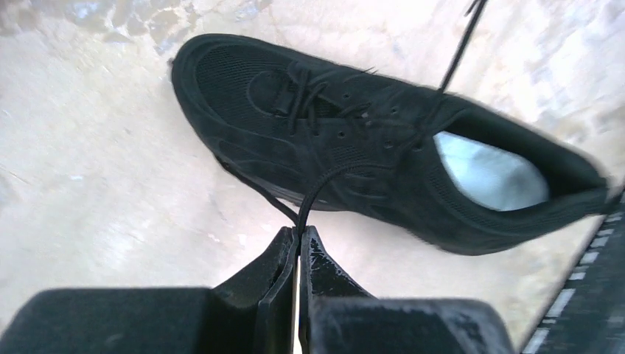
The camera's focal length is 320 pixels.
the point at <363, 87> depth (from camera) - 188 mm.
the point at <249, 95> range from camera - 192 mm.
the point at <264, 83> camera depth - 193 mm.
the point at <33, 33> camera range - 254 mm.
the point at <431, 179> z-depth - 171 mm.
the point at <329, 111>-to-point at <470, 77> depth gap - 88 mm.
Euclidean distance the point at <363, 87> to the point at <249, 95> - 69 mm.
